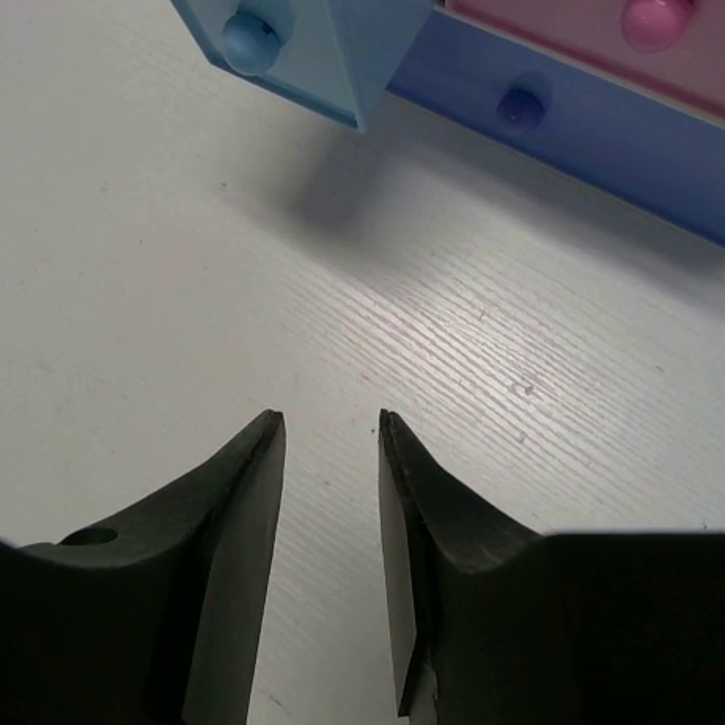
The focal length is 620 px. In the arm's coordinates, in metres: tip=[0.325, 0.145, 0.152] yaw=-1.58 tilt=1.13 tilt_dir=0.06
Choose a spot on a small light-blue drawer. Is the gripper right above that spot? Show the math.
Small light-blue drawer: at (309, 33)
Where the gripper would land: (391, 465)
Error right in the image ≈ -0.009 m
Error up in the image ≈ 0.120 m
Image right, in the arm's axes = (cos(yaw), sin(yaw)) = (cos(-1.58), sin(-1.58)) = (-0.009, -1.000)
Image up, in the arm's axes = (-sin(yaw), cos(yaw)) = (1.000, -0.009)
Move = error right × image right + error up × image up = -0.009 × (-0.009, -1.000) + 0.120 × (1.000, -0.009) = (0.120, 0.008) m
New position = tip + move = (0.325, 0.145) + (0.120, 0.008) = (0.445, 0.153) m
Distance to move = √(0.120² + 0.008²) = 0.120 m
Lined up (within 0.02 m)? 0.120 ≥ 0.02, so no
